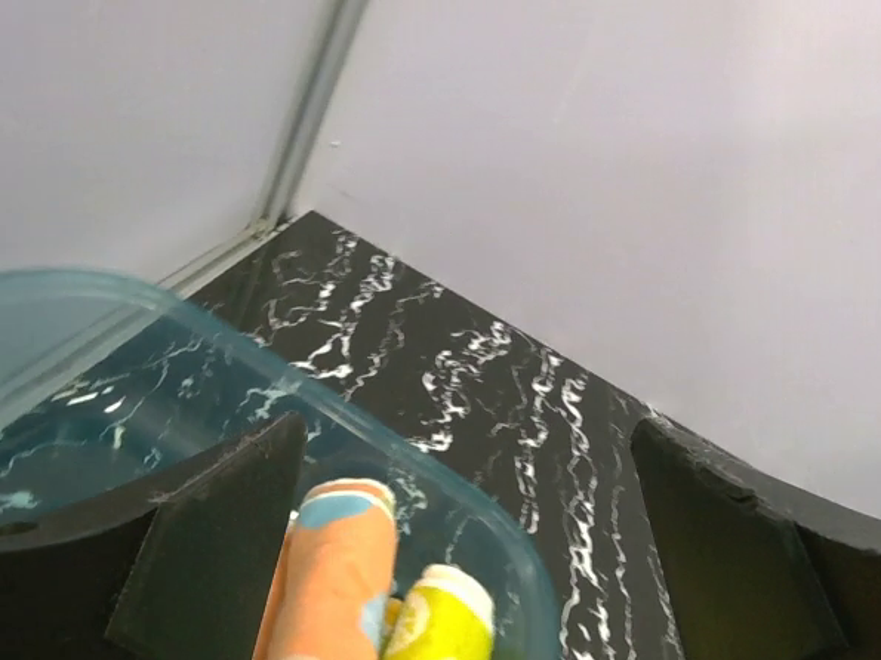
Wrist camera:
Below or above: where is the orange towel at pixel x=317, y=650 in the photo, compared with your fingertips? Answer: Below.
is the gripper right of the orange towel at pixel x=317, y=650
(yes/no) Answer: Yes.
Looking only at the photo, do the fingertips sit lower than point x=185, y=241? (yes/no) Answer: Yes.
